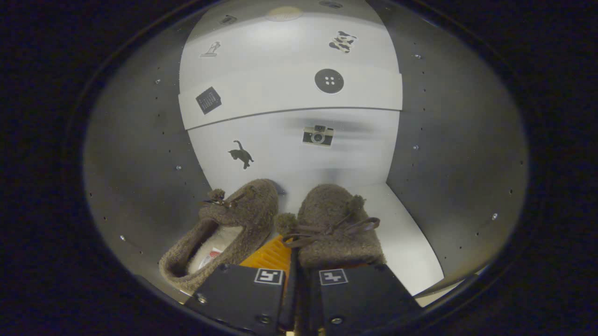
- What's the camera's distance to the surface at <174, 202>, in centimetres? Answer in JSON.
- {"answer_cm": 15.8}
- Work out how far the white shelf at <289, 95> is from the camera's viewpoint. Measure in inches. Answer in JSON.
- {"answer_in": 6.9}
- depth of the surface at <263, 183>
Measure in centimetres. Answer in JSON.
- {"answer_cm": 21.9}
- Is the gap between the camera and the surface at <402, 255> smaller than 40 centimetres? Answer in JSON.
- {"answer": true}
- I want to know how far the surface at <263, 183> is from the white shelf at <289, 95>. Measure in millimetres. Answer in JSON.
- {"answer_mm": 146}
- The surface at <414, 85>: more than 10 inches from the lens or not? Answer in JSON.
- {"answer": false}
